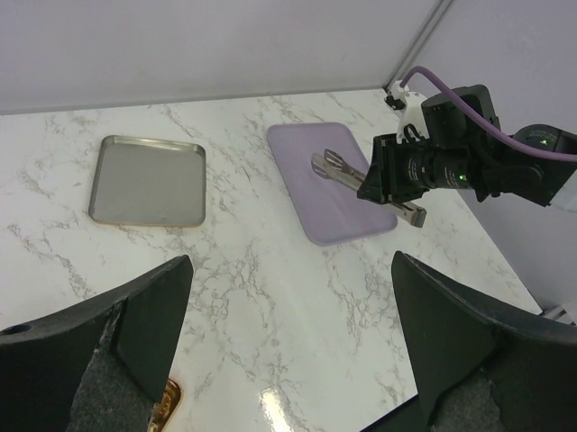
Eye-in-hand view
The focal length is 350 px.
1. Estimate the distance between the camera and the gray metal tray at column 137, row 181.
Roughly 62.7 centimeters.
